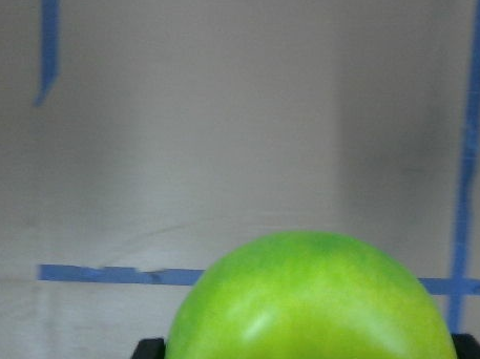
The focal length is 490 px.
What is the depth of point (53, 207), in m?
0.291
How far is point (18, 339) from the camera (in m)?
0.301
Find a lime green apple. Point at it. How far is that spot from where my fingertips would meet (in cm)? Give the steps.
Where the fingertips would meet: pixel (302, 350), depth ~ 16.0 cm
Lime green apple: pixel (305, 329), depth ~ 12.7 cm
Ahead = object depth - fingertip depth = 12.7 - 16.0 = -3.3 cm
Right of the fingertips ~ -0.2 cm
Down from the fingertips ~ -1.7 cm
Distance = sqrt(ahead**2 + right**2 + down**2) = sqrt((-3.3)**2 + (-0.2)**2 + (-1.7)**2) = 3.7 cm
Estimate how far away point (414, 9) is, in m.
0.275
